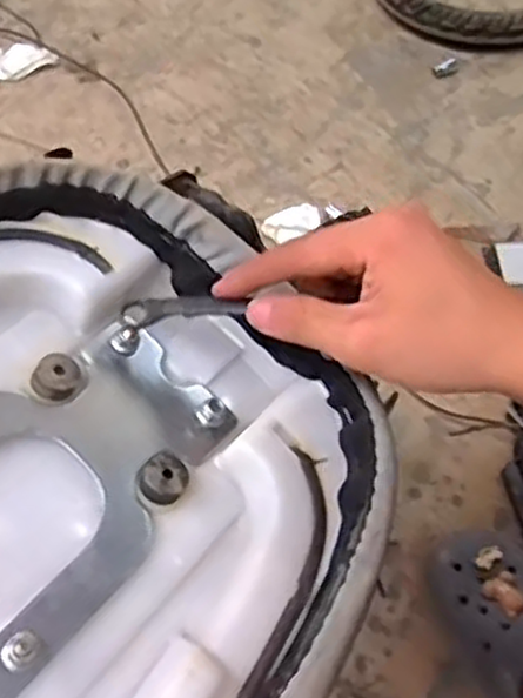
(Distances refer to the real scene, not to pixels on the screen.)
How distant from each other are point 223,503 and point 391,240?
14.6 centimetres

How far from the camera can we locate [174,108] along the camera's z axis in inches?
47.74

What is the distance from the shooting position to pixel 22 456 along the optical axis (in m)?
0.38

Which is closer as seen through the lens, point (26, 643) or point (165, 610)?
point (26, 643)

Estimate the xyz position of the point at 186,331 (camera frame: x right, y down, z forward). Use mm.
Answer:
(-38, -10, 437)

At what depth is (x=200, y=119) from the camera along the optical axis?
3.952ft

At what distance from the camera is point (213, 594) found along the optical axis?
1.238ft

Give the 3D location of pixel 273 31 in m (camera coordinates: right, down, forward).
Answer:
(0.018, -0.510, 1.292)

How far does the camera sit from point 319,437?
1.346 ft

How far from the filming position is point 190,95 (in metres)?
1.23

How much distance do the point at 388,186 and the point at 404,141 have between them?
9.3 centimetres

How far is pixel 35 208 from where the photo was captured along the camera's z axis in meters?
0.41

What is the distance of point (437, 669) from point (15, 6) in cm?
115.3

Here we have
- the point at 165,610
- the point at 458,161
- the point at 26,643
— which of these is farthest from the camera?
the point at 458,161

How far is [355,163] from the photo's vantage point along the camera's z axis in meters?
1.15

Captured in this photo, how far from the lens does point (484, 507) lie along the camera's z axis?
2.963ft

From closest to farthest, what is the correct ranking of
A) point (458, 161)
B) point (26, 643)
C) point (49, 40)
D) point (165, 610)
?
point (26, 643) < point (165, 610) < point (458, 161) < point (49, 40)

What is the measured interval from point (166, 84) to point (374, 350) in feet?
3.25

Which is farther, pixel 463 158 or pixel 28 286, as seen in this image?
pixel 463 158

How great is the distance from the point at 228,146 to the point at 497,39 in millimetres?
447

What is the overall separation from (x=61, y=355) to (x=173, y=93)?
35.91 inches

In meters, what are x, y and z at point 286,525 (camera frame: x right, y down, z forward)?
(0.012, 0.077, 0.385)
